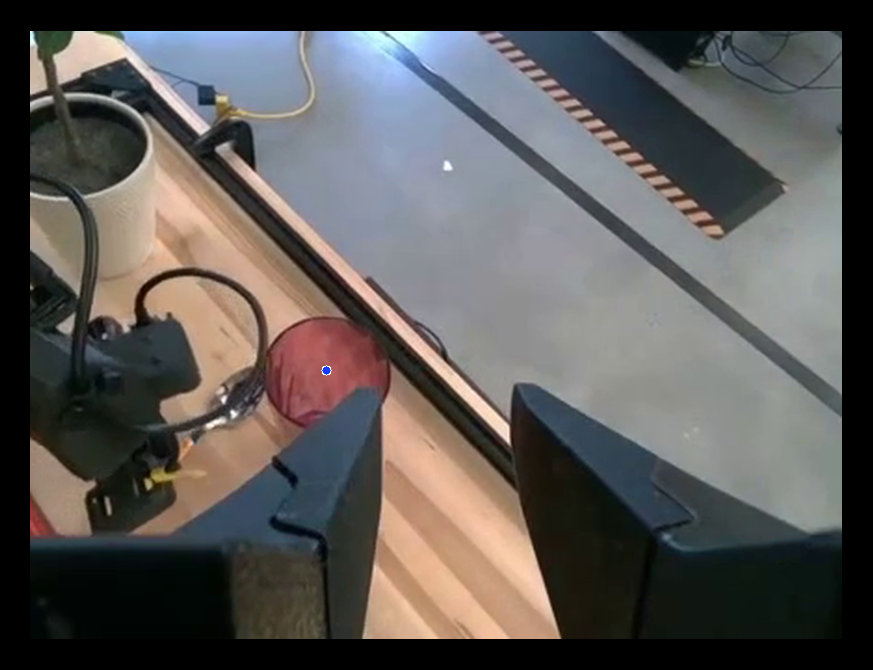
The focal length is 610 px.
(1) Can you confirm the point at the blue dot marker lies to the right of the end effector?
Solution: No.
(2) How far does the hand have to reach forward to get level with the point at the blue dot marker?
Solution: 30.7 centimeters more.
